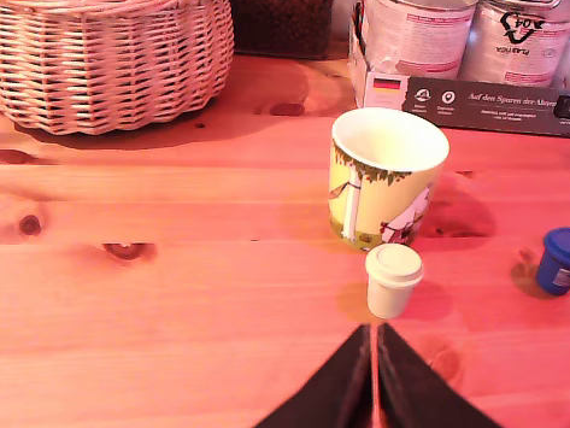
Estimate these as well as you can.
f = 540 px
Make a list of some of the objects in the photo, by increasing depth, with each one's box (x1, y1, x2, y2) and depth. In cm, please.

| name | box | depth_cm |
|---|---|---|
| small white cup | [365, 244, 423, 319] | 32.6 |
| yellow paper cup | [329, 107, 449, 250] | 41.2 |

